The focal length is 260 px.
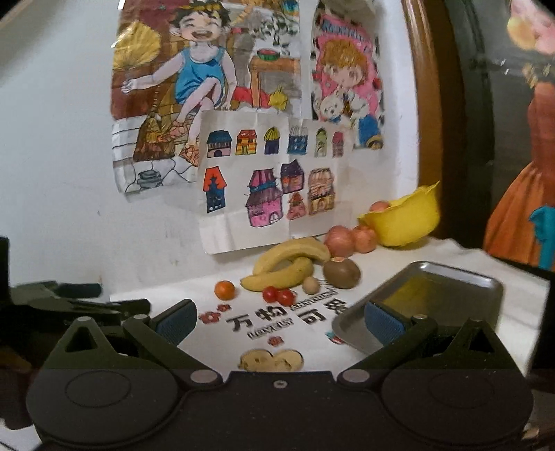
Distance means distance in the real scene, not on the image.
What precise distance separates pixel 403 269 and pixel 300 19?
0.584m

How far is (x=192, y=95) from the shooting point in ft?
1.249

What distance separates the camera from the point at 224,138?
43.1 centimetres

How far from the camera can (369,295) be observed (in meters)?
0.379

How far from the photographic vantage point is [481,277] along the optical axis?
377mm

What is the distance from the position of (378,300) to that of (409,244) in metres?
0.296

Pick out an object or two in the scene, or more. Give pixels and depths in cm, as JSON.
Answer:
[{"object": "empty steel tray", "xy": [451, 288], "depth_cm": 38.5}]

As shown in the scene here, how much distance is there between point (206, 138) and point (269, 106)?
144 mm

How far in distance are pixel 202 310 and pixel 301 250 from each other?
21.3cm

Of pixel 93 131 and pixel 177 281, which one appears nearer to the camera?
pixel 93 131

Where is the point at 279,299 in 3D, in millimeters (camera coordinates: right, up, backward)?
(-2, -90, -386)

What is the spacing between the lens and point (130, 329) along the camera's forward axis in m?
0.072

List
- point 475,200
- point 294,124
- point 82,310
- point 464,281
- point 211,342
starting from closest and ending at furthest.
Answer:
point 82,310
point 211,342
point 464,281
point 294,124
point 475,200

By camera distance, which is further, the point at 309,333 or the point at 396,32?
the point at 396,32

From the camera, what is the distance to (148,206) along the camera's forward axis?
39.9 cm

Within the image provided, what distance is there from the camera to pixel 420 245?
0.592 m

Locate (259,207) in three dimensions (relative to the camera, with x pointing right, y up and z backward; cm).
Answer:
(-4.0, 6.1, -50.6)

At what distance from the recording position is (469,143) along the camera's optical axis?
26.13 inches
